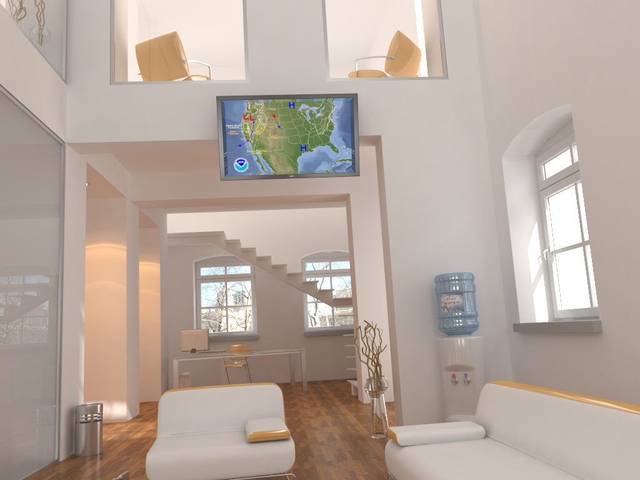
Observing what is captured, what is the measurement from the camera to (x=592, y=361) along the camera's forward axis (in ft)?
13.3

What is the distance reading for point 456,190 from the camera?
5.70 meters

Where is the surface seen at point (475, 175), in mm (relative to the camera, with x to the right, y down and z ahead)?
(1616, -670, 5743)

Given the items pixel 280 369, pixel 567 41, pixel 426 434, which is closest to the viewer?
pixel 426 434

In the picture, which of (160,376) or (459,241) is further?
(160,376)

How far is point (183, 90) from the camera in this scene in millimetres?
5647

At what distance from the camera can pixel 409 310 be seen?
17.9 feet

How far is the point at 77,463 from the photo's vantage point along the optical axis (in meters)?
4.87

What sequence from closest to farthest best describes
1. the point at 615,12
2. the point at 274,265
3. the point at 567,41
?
the point at 615,12
the point at 567,41
the point at 274,265

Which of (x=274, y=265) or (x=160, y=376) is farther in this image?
(x=274, y=265)

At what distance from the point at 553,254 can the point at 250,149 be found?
3072 mm

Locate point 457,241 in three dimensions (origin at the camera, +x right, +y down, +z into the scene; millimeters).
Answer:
(1396, 16, 5614)

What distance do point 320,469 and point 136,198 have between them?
5.10 m

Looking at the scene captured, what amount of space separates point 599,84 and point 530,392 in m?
2.23

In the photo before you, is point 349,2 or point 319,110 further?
point 349,2

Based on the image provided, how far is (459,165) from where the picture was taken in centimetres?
575

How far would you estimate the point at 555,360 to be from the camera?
458 centimetres

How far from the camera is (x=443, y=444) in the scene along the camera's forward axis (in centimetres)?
313

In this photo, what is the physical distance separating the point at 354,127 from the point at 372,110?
15.6 inches

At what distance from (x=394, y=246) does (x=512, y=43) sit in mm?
2193

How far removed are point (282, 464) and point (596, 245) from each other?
2631 mm

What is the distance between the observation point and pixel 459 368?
16.4 feet

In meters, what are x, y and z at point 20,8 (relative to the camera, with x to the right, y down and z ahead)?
(-2.49, -1.93, 4.61)
